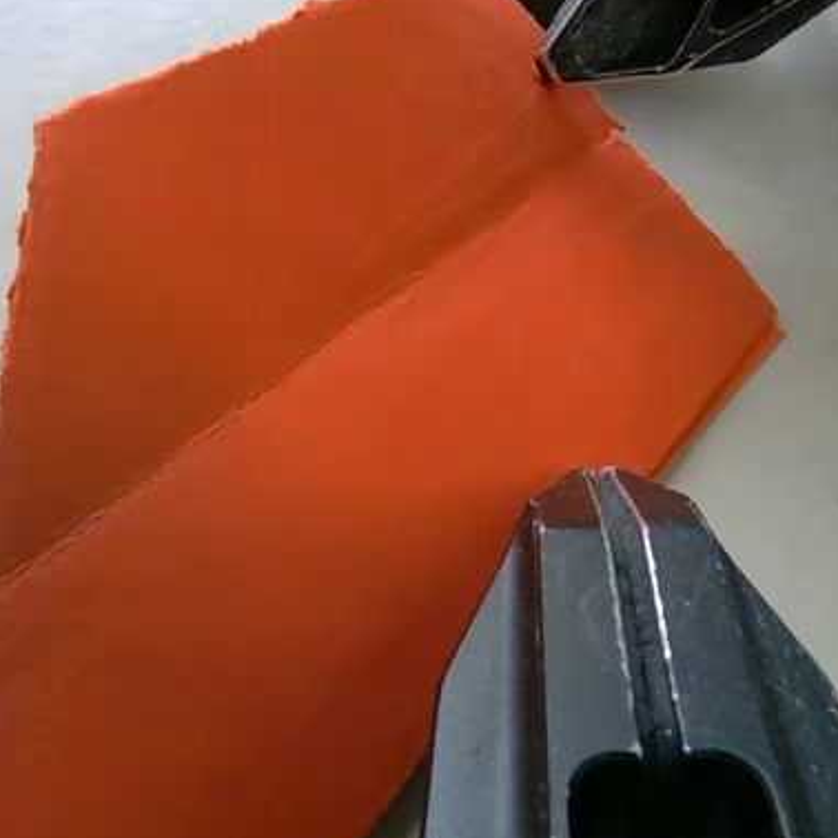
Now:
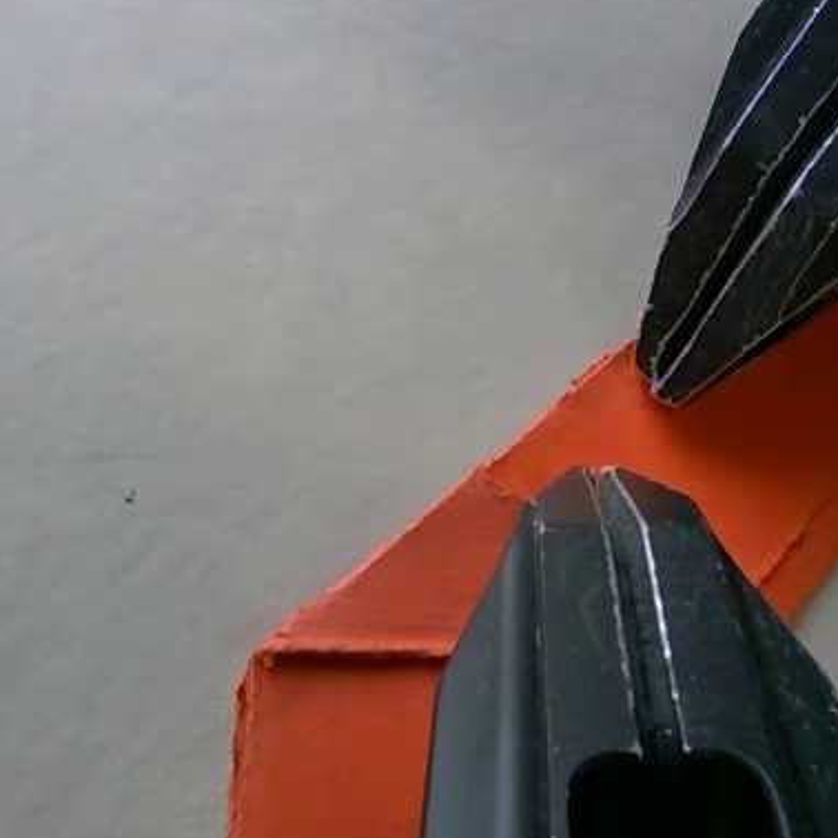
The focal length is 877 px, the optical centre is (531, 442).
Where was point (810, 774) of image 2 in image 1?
on the gripper
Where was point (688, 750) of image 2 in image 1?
on the gripper
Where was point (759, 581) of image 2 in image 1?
hidden
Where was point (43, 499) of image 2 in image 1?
out of view
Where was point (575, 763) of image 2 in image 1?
on the gripper
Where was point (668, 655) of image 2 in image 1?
on the gripper
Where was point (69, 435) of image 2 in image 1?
out of view
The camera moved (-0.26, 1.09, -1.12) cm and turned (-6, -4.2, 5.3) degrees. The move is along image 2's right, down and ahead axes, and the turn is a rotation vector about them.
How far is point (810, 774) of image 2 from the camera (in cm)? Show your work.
In image 1: it moves with the camera, so can't triangulate
Depth ≈ 5.9 cm
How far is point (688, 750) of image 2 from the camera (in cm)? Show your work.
In image 1: it moves with the camera, so can't triangulate
Depth ≈ 5.8 cm
